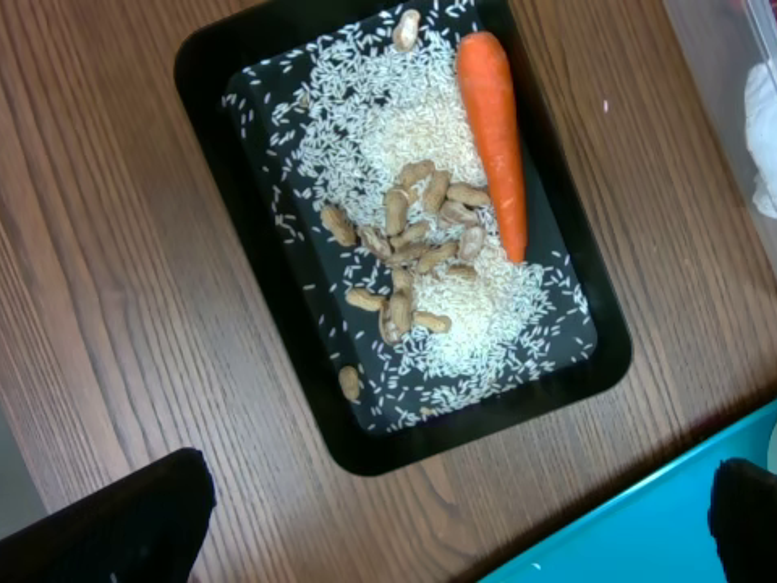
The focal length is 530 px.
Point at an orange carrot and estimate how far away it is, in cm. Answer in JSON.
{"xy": [484, 73], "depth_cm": 29.4}
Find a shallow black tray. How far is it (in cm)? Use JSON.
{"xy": [269, 29], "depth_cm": 30.4}
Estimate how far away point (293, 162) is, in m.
0.327
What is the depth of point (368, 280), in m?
0.332
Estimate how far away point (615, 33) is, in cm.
32.2
